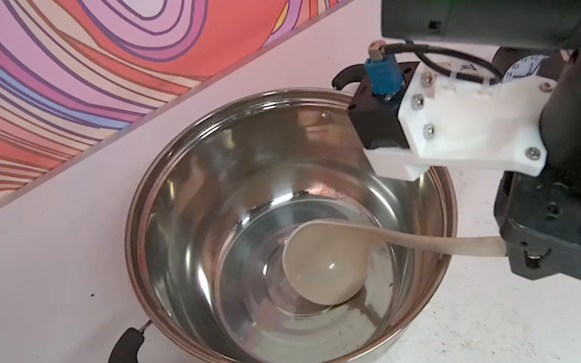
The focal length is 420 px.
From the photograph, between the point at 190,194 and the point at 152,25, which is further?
the point at 152,25

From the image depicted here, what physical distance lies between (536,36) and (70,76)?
563 mm

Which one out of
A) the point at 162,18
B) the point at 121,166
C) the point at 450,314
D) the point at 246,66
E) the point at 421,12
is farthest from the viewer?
the point at 246,66

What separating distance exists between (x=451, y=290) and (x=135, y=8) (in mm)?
500

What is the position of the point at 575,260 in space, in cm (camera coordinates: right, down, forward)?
(11.2, 2.9, 14.8)

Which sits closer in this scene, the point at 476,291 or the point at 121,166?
the point at 476,291

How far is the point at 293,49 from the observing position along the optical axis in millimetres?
688

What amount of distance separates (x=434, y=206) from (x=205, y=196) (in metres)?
0.214

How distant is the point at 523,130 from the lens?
6.56 inches

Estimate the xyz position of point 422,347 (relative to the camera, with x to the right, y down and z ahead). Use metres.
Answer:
(0.124, 0.144, 0.367)

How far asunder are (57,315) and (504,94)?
1.452 ft

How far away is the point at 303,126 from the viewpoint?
1.388 ft

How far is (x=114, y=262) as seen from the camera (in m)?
0.467

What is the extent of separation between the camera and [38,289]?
0.459 metres

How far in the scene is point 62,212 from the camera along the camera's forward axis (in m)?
0.520

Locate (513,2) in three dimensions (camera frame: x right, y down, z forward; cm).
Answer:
(5.5, -4.1, 9.6)

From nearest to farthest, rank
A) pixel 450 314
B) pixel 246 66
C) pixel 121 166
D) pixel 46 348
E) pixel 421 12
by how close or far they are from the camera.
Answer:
pixel 421 12
pixel 450 314
pixel 46 348
pixel 121 166
pixel 246 66

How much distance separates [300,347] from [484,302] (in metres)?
0.185

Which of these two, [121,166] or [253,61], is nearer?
[121,166]

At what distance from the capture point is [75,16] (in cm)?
52.5

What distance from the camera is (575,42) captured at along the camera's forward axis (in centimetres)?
10.0

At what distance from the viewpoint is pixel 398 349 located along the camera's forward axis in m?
0.369

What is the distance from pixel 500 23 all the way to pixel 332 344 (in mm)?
330
